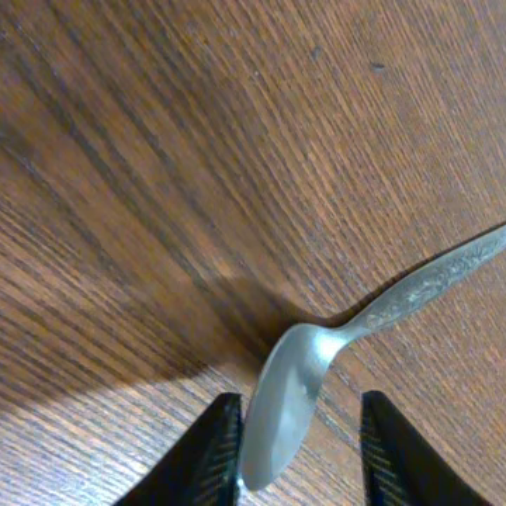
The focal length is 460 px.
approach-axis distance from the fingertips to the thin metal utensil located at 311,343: 1.1 inches
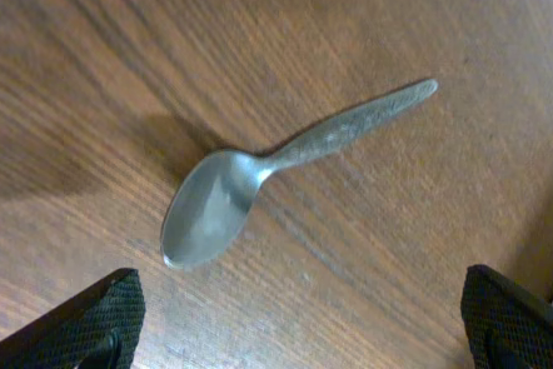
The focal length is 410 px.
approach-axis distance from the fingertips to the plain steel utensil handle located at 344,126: 2.8 inches
